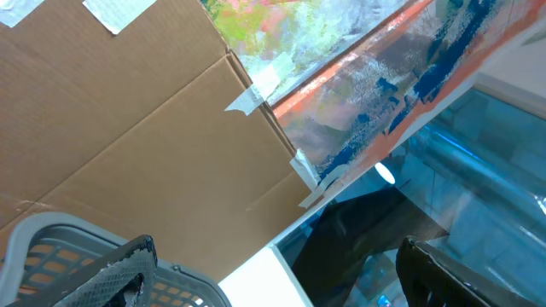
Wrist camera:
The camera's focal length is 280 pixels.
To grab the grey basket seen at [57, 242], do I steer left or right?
left
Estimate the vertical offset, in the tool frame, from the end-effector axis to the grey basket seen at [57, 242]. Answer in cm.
19.1 down
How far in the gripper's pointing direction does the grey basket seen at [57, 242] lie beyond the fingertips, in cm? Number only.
20.0
